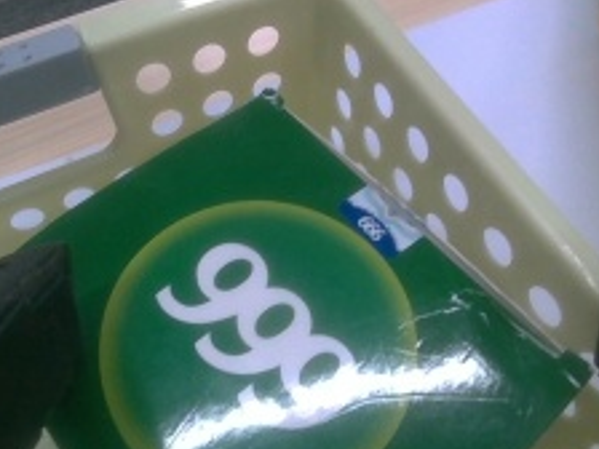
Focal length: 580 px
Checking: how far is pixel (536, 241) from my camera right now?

111 mm

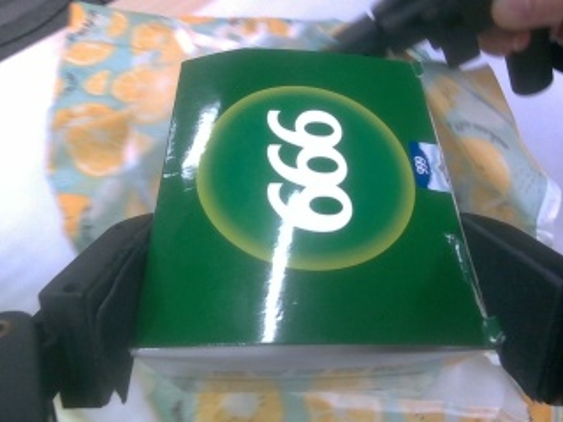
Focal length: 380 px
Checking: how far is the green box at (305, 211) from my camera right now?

78 mm

